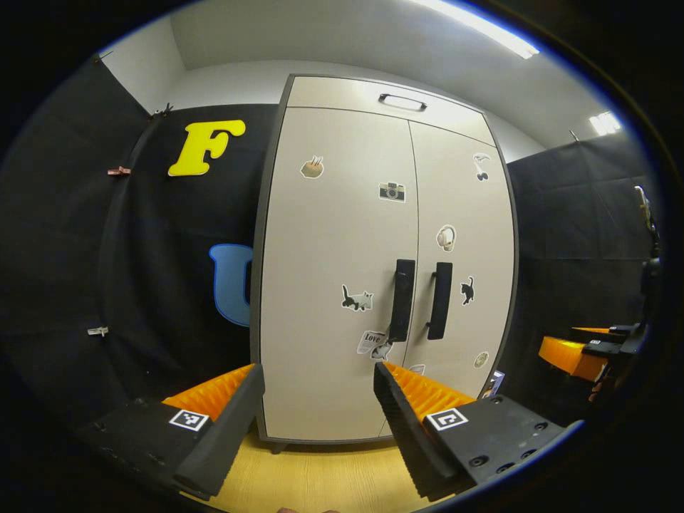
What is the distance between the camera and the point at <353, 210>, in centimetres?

36.5

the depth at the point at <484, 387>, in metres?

0.373

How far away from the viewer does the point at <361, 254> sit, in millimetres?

363

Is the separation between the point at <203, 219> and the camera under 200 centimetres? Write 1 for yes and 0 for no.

1

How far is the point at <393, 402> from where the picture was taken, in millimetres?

97

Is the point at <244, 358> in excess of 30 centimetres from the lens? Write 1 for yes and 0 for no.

1

